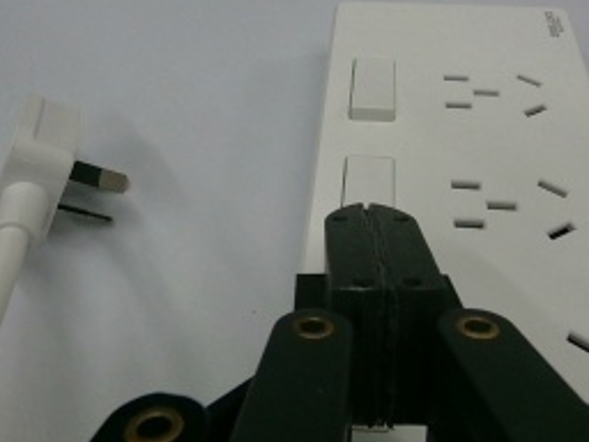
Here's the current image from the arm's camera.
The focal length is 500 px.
distance from camera to point x=150, y=56?
Answer:
~215mm.
What's the distance from my viewpoint to the power strip at x=505, y=146?
Answer:
~139mm.
What's the distance to point x=194, y=116 from the camera position?
Answer:
~192mm.
